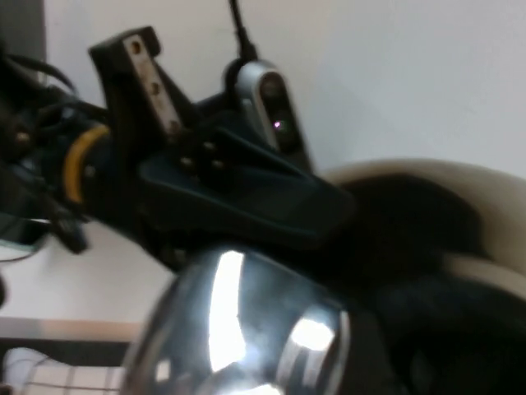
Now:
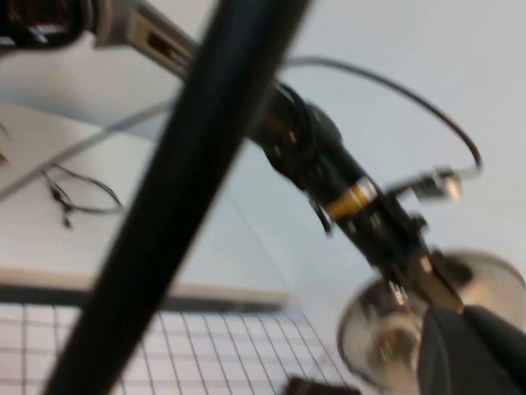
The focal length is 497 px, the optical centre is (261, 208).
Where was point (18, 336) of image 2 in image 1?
out of view
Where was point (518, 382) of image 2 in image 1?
on the gripper
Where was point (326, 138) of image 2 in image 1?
moved
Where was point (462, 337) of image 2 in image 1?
on the gripper
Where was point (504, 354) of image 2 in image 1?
on the gripper
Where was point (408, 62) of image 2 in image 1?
out of view
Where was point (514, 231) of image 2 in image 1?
out of view
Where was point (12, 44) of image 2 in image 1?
moved
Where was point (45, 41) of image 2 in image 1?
moved
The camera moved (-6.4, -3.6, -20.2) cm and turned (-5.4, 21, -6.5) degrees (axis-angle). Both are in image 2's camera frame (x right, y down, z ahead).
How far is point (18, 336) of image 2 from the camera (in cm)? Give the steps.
In image 1: out of view, so can't triangulate
Estimated depth ≈ 63.1 cm
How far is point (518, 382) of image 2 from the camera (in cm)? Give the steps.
In image 1: it moves with the camera, so can't triangulate
Estimated depth ≈ 8.5 cm
